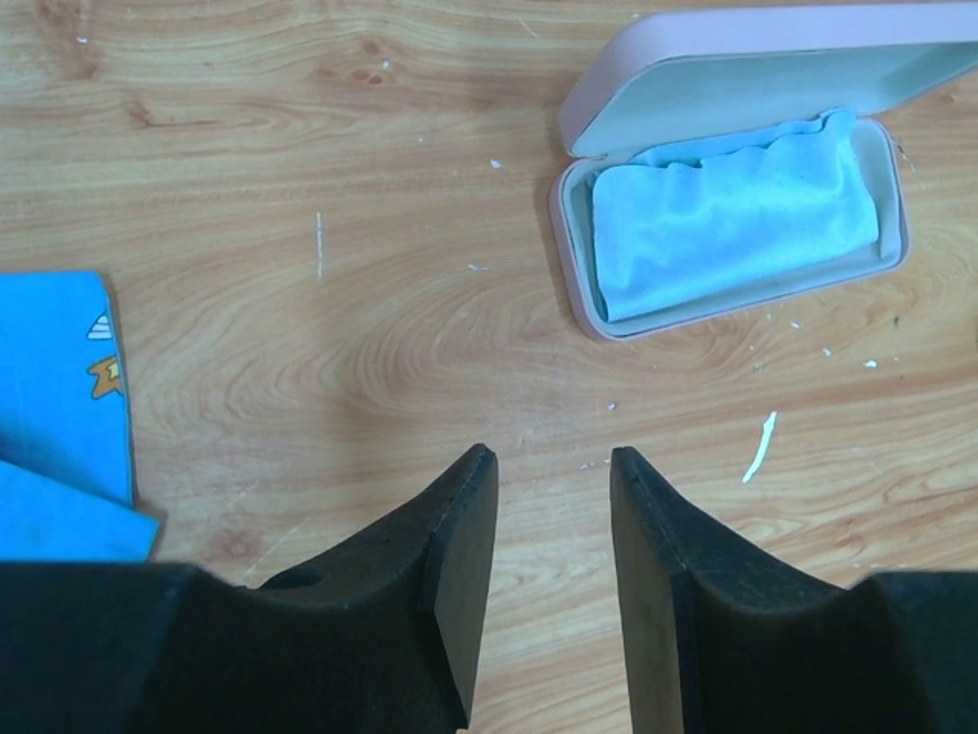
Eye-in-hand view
How far should the jaws open to grab the light-blue cloth at pixel (x=729, y=210)?
~0.059 meters

What's the length of the vector from the light-blue cloth at pixel (x=729, y=210) to the lid at pixel (x=764, y=87)?
~0.052 meters

